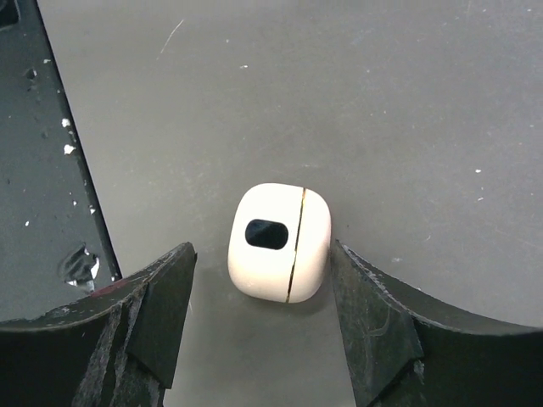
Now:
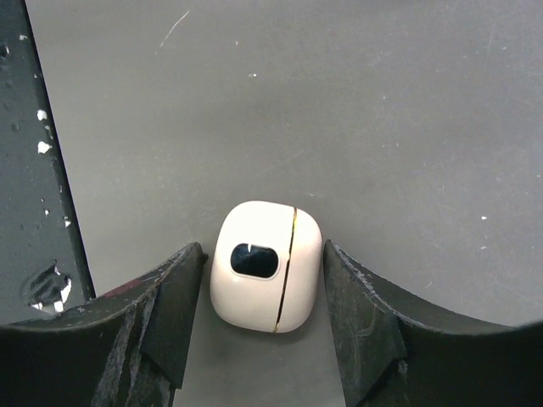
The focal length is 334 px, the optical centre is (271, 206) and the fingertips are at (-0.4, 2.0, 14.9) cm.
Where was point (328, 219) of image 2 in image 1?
[324, 186]
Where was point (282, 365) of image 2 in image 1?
[294, 335]
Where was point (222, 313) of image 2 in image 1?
[238, 283]
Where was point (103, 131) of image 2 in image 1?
[117, 130]
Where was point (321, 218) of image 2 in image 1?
[318, 186]
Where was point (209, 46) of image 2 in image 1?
[203, 46]
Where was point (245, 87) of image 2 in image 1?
[238, 78]
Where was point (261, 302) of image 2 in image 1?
[274, 273]
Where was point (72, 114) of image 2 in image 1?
[90, 118]
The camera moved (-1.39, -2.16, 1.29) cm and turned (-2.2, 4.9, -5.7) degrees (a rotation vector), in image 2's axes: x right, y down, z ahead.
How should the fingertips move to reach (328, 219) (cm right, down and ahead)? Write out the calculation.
Match in image 1: (324, 186)
Lens distortion: small
Without the rotation = (324, 186) rotated by (2.2, -4.9, 5.7) degrees = (298, 177)
Parallax in y = 177 - 219 = -42 px
Pixels from centre = 177 - 206 = -29 px
Depth = (focal length × move down - pixels from centre × move ahead) / parallax = (334 × (-2.16) - (-29) × 1.29) / (-42) = (-721.44 - (-37.41)) / (-42) = -684.03 / (-42) = 16.3 cm
Right of the camera = (x - centre x) × depth / focal length = (328 - 271) × 16.3 / 334 = 2.8 cm
Down from the camera = (y - centre y) × depth / focal length = (219 - 206) × 16.3 / 334 = 0.6 cm
From the fingertips = (right, down, depth) - fingertips = (2.8, 0.6, 16.3) - (-0.4, 2.0, 14.9) = (3.2, -1.4, 1.4) cm
Would closing now pinch that exact spot? no
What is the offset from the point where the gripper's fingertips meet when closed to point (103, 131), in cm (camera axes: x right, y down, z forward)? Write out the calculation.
Match in image 1: (117, 130)
Lens distortion: small
Without the rotation = (117, 130) rotated by (2.2, -4.9, 5.7) degrees = (89, 95)
Parallax in y = 95 - 131 = -36 px
Pixels from centre = 95 - 206 = -111 px
Depth = (focal length × move down - pixels from centre × move ahead) / parallax = (334 × (-2.16) - (-111) × 1.29) / (-36) = (-721.44 - (-143.19)) / (-36) = -578.25 / (-36) = 16.1 cm
Right of the camera = (x - centre x) × depth / focal length = (103 - 271) × 16.1 / 334 = -8.1 cm
Down from the camera = (y - centre y) × depth / focal length = (131 - 206) × 16.1 / 334 = -3.6 cm
From the fingertips = (right, down, depth) - fingertips = (-8.1, -3.6, 16.1) - (-0.4, 2.0, 14.9) = (-7.7, -5.6, 1.2) cm
Would closing now pinch that exact spot? no
